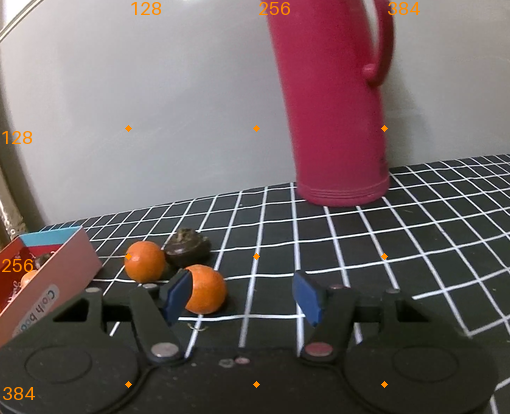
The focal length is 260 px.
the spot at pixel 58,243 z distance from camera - 26.6cm
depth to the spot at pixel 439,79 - 31.8cm
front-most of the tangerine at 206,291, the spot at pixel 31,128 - the tangerine at 206,291
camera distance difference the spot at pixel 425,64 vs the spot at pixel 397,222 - 6.9cm
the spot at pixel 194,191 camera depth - 44.0cm
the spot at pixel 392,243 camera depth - 21.8cm
